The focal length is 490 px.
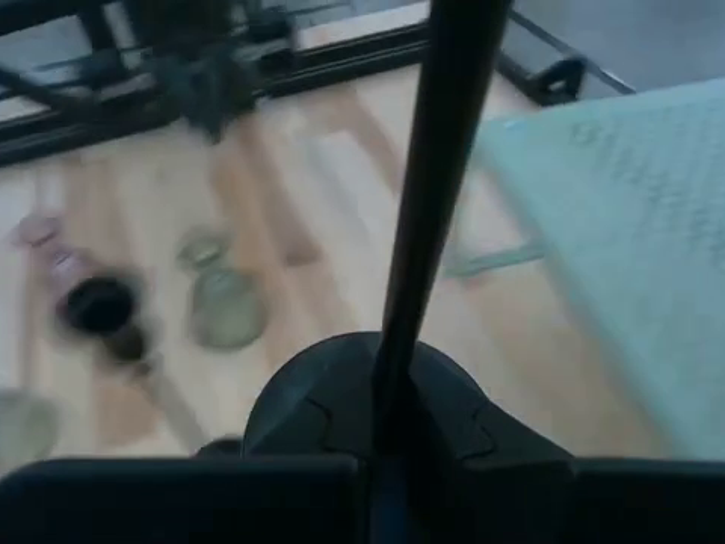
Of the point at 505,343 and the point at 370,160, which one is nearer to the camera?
the point at 505,343

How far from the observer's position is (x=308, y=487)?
35 millimetres

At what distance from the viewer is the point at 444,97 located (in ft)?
0.159

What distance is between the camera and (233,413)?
357mm

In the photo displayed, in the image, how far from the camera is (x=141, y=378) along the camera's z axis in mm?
374

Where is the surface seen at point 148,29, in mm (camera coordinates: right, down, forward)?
(-178, -201, 397)

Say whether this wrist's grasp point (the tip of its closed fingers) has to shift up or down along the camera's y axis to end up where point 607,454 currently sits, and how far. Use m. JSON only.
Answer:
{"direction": "down", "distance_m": 0.103}

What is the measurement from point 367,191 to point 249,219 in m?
0.125

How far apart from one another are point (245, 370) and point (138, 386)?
0.083 m

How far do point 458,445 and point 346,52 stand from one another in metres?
0.701

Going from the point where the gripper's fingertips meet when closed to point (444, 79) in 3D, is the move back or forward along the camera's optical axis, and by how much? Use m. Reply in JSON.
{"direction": "back", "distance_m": 0.062}

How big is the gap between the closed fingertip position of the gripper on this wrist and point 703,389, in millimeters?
162

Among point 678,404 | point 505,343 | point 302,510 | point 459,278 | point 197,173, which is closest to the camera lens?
point 302,510

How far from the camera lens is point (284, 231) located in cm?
47.8

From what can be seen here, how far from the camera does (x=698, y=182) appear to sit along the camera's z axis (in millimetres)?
285

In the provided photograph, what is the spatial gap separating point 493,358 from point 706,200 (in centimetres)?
17.5

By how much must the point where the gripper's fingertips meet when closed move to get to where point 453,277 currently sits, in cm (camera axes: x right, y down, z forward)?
(7.5, -1.5, 32.8)

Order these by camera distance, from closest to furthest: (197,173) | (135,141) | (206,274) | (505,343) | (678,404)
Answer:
(678,404) < (206,274) < (505,343) < (197,173) < (135,141)

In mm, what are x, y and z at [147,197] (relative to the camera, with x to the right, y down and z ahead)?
(-231, -80, 514)

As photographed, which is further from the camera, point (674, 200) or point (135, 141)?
point (135, 141)

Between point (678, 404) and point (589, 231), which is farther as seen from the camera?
point (589, 231)

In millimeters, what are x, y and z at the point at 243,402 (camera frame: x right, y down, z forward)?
(-89, 98, 362)

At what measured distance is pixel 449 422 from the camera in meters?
0.067

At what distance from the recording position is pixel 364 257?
456mm

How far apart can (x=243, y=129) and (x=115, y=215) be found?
18.7 centimetres

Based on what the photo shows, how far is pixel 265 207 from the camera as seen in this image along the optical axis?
50.1cm

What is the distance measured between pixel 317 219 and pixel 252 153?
0.455 ft
